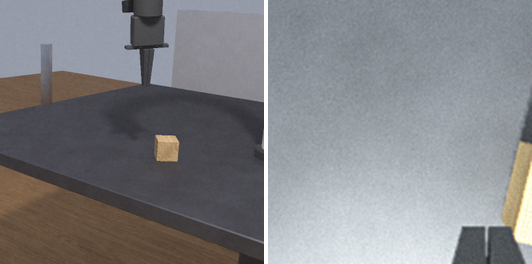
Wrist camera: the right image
Question: I want to know how far the surface at (407, 158) is from the camera. Give it in centimetres.
Answer: 29.5

Question: Please give distance of the surface at (407, 158) from the surface at (275, 225). Give it in centimetres.
Answer: 7.8

Question: Depth estimate for the surface at (275, 225), please. Give it in centimetres.
Answer: 30.2

